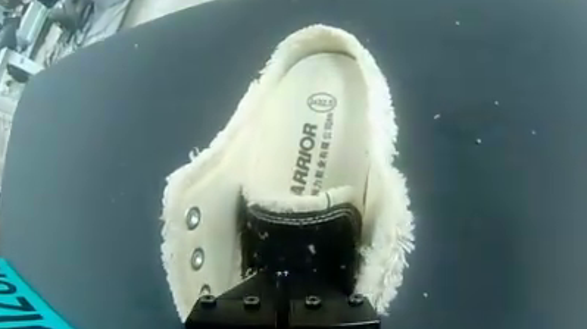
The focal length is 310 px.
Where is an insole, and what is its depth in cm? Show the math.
Position in the image: (309, 135)
Endpoints: (255, 126), (365, 126)
Span in pixels = 365 - 255 = 110 px
True span ≈ 5.4 cm
Depth = focal length × true span / span in pixels = 310 × 5.4 / 110 = 15.2 cm
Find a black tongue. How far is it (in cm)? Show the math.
Position in the image: (306, 243)
Endpoints: (241, 244), (356, 249)
Span in pixels = √((356 - 241)² + (249 - 244)²) = 115 px
True span ≈ 4.5 cm
Depth = focal length × true span / span in pixels = 310 × 4.5 / 115 = 12.1 cm
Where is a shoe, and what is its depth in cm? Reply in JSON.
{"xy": [296, 187], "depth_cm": 14.0}
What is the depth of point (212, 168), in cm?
12.7
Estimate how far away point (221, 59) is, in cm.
25.7
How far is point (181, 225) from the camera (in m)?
0.11
